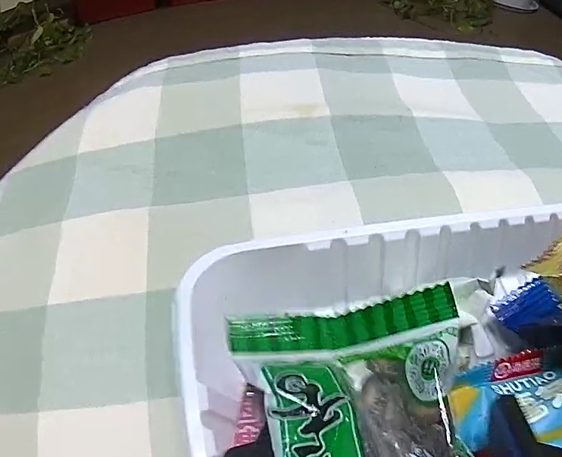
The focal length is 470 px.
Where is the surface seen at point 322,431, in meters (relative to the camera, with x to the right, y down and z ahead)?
(0.008, 0.045, 0.097)

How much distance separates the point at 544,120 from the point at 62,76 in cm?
153.9

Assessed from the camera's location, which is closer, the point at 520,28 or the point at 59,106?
the point at 59,106

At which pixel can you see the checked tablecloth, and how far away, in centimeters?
[259,145], 26.6 centimeters

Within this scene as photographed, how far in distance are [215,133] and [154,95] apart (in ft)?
0.220

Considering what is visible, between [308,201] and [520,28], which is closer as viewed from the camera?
[308,201]

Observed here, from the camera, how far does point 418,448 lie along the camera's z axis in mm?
98

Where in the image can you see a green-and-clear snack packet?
(350,425)

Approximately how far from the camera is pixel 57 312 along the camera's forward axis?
203 mm

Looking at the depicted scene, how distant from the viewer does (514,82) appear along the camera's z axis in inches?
12.87

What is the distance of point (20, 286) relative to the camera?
215 millimetres

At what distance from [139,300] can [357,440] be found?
0.136 m

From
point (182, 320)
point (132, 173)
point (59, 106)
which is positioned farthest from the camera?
point (59, 106)

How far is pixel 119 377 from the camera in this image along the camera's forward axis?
7.10 inches

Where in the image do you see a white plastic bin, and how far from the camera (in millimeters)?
[335, 247], 183 millimeters

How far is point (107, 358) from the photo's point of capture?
18.6cm

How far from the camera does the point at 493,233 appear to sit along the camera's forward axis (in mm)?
187

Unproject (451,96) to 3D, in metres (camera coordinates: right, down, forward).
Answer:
(0.116, -0.097, 0.308)

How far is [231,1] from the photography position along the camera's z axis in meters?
1.721

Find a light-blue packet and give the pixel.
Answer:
[532, 402]

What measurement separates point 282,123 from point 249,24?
143.9cm
